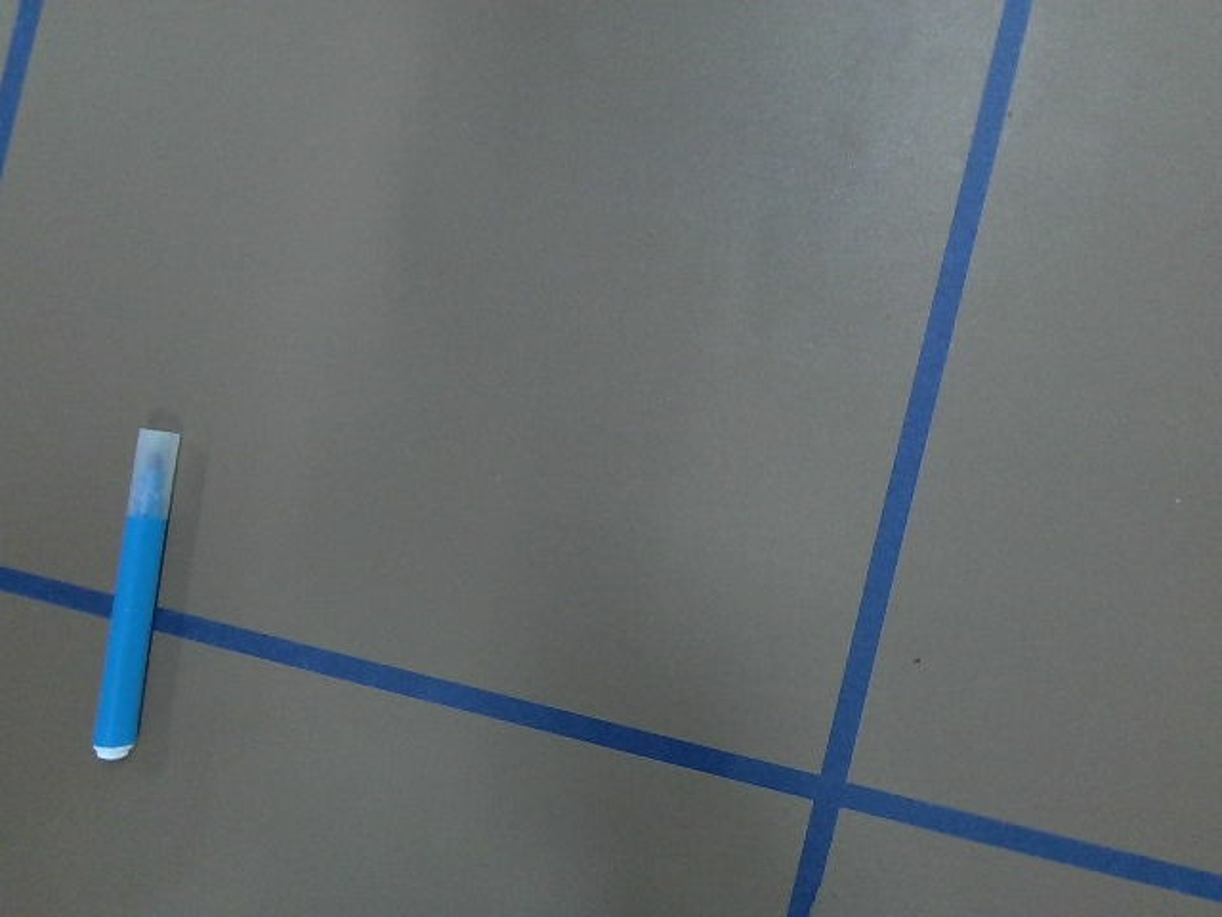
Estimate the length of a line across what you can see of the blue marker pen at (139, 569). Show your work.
True size ≈ 13.2 cm
Endpoints: (112, 758), (159, 431)
Size in the image = √((159 − 112)² + (758 − 431)²) = 330 px
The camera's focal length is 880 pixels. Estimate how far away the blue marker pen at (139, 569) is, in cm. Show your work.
Distance from the camera = focal length × true size / size in the image = 880 × 13.2 / 330 = 35.2 cm
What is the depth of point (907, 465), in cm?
34.3
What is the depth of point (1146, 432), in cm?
33.7
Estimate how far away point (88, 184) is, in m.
0.37
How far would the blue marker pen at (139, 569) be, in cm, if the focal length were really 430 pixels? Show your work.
Distance from the camera = focal length × true size / size in the image = 430 × 13.2 / 330 = 17.2 cm
